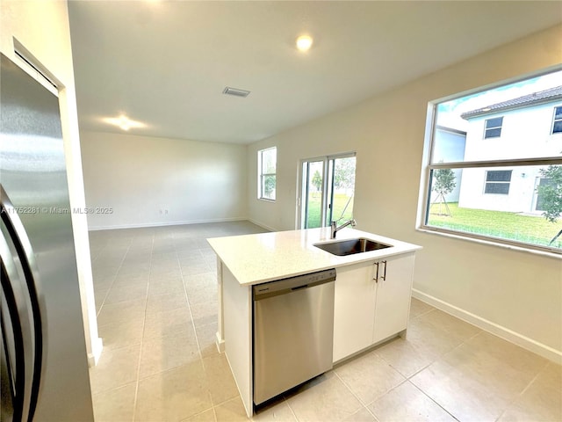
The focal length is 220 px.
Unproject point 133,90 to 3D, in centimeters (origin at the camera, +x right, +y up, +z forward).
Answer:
(-204, 166, 307)

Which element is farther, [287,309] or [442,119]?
[442,119]

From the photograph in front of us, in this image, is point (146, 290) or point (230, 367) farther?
point (146, 290)

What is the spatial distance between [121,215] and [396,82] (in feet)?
23.1

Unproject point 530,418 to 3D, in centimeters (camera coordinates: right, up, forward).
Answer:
(154, -127, 137)

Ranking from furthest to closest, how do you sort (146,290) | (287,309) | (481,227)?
(146,290), (481,227), (287,309)

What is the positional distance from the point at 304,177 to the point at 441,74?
9.64ft

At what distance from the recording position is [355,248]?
224cm

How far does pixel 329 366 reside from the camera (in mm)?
1582

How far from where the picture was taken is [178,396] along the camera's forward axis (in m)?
1.48

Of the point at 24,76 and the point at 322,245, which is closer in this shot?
the point at 24,76

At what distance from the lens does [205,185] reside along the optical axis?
7.17 meters

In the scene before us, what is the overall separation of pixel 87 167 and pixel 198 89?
4864 mm

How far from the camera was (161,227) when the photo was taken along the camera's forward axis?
6.46m

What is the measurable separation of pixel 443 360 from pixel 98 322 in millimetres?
3154

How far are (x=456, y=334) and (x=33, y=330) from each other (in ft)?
9.60

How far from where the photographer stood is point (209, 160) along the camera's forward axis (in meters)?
7.08

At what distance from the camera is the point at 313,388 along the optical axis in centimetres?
155

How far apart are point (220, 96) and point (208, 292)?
8.95ft

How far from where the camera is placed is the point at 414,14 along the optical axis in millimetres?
1641

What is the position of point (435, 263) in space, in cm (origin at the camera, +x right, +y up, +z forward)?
(178, -60, 257)

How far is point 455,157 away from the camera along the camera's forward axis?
244cm

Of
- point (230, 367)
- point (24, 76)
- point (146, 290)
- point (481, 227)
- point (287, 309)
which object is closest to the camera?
point (24, 76)
